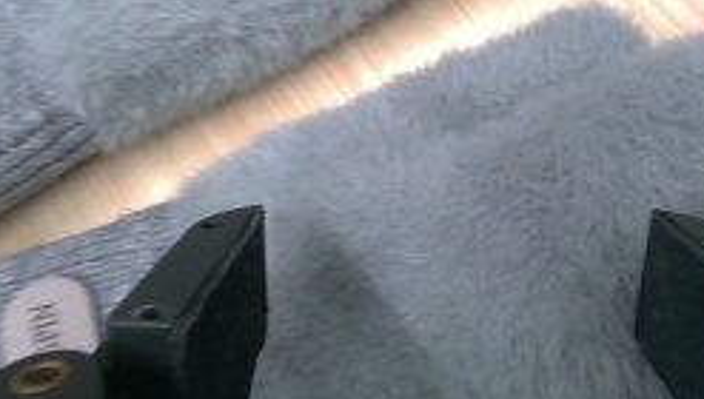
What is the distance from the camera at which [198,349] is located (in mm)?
70

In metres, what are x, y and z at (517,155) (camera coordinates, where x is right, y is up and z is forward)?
(0.031, 0.008, 0.113)

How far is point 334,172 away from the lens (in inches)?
4.45

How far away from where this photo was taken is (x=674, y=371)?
0.265 ft

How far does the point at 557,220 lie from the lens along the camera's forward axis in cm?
11.0

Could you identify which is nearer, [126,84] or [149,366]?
[149,366]

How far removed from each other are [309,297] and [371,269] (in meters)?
0.016

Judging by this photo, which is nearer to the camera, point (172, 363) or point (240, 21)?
point (172, 363)

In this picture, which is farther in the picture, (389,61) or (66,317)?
(389,61)

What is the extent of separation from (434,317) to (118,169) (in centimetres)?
9.6

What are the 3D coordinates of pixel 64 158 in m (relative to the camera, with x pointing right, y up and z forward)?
(-0.068, 0.010, 0.151)

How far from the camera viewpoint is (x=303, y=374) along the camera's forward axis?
9.8 cm

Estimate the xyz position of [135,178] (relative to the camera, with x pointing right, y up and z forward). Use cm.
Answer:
(-5.5, 0.5, 16.1)

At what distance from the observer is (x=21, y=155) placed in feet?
0.476

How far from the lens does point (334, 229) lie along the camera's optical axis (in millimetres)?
103

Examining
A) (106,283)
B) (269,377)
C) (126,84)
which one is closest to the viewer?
(269,377)

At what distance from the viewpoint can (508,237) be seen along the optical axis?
0.111 m

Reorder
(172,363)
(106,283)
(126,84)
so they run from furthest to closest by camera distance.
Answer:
(126,84) → (106,283) → (172,363)

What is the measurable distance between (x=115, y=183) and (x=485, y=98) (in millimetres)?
96

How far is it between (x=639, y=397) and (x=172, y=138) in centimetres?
12.4

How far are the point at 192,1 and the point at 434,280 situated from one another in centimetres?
8.8

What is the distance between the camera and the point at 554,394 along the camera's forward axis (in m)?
0.102
